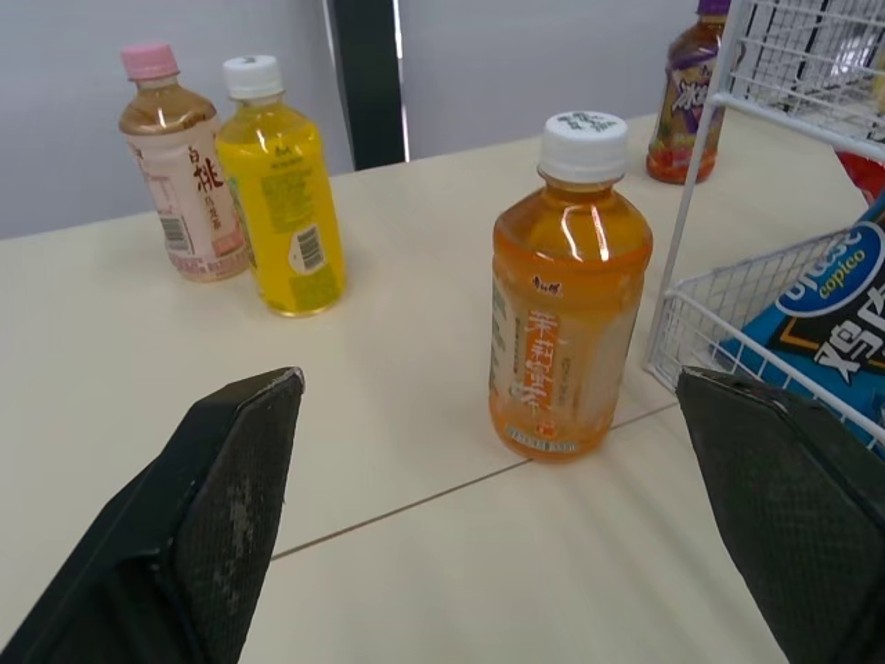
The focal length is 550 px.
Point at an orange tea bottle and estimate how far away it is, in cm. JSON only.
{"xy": [573, 245], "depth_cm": 19.9}
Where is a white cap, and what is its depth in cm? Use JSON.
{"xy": [582, 141], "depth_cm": 18.4}
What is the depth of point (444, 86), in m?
0.729
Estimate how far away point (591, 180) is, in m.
0.191
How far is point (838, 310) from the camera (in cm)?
24.2
